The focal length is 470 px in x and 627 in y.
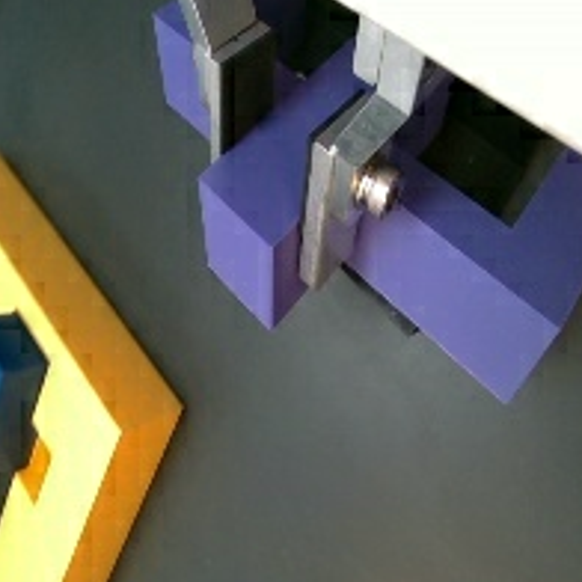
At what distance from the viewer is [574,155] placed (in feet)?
0.53

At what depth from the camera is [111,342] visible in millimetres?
272

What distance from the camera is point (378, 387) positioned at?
22.5cm

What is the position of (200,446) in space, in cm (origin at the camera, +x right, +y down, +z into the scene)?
(-5.4, 7.0, 27.3)

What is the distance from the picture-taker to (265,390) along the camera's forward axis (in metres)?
0.25

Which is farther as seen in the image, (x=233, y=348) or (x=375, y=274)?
(x=233, y=348)

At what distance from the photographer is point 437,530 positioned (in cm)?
21.5

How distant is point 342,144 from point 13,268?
229 mm

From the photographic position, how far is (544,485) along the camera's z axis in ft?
0.64

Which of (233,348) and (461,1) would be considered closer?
(461,1)

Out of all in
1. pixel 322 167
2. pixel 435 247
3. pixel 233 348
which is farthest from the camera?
pixel 233 348

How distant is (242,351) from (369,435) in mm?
77

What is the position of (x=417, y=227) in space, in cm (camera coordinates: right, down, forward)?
(3.8, -1.5, 14.6)

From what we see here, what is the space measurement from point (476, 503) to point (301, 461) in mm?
84

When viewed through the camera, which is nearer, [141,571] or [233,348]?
[233,348]

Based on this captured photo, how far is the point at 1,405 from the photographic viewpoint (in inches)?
9.36

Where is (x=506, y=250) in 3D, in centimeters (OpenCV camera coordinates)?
(6.2, -0.9, 14.0)

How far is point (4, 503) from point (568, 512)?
1.007 feet

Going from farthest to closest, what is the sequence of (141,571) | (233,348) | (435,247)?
(141,571)
(233,348)
(435,247)

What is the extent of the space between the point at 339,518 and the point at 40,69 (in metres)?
0.31

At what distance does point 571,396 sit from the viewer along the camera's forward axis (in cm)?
19.2

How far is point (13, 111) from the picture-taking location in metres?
0.34

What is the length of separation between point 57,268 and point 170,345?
0.283ft
